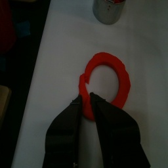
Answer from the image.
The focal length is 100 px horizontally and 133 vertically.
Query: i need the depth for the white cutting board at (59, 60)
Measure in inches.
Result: The white cutting board at (59, 60) sits about 6.1 in away.
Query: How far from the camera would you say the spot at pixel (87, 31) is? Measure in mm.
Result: Depth: 173 mm.
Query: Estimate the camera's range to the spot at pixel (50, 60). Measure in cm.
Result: Close to 15.5 cm.
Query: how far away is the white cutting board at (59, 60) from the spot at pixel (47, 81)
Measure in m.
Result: That's roughly 0.031 m.
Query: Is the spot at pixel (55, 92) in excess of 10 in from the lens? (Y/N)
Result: N.
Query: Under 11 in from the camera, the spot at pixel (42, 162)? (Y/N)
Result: Y.
